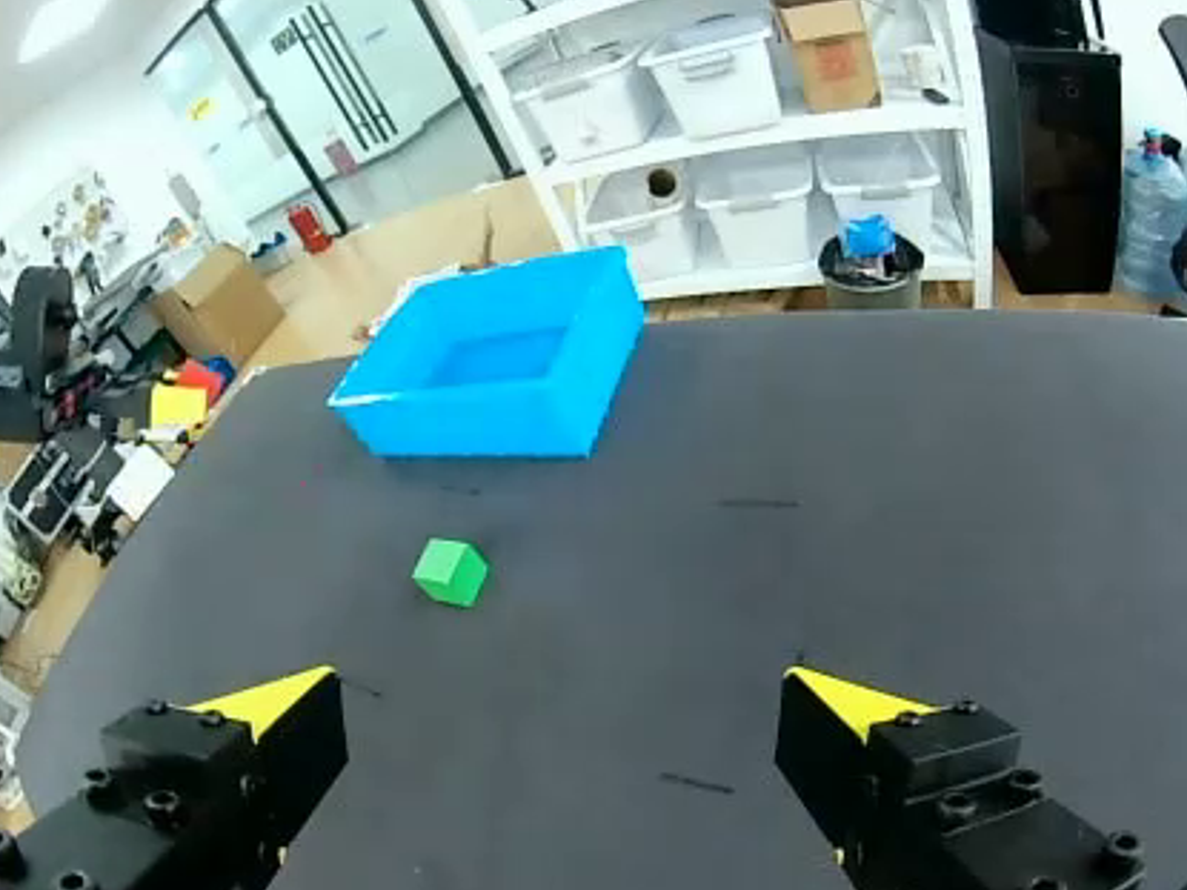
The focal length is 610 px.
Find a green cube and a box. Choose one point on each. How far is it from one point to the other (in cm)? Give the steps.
Green cube: at (453, 568), depth ≈ 35.4 cm
Box: at (499, 362), depth ≈ 54.0 cm
Gap across the image ≈ 15.6 cm
Depth gap = 54.0 - 35.4 = 18.6 cm
Distance = sqrt(gap across the image^2 + depth gap^2) = sqrt(15.6^2 + 18.6^2) = 24.3 cm
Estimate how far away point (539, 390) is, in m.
0.372
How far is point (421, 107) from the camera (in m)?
3.262
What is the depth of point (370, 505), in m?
0.475
